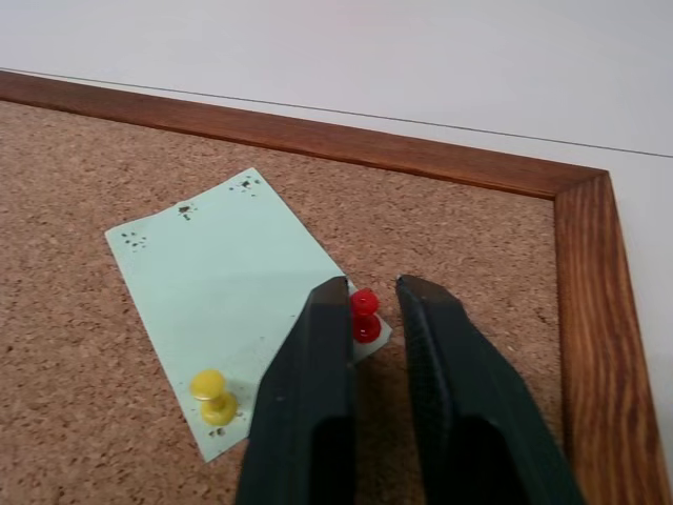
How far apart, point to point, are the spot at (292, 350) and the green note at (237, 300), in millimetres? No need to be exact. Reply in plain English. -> Measured point to point, the spot at (292, 350) and the green note at (237, 300) are 41 millimeters apart.
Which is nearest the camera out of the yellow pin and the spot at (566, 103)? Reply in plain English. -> Of the yellow pin and the spot at (566, 103), the shallower in depth is the yellow pin.
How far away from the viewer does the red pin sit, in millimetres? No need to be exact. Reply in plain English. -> The estimated depth of the red pin from the camera is 93 millimeters.
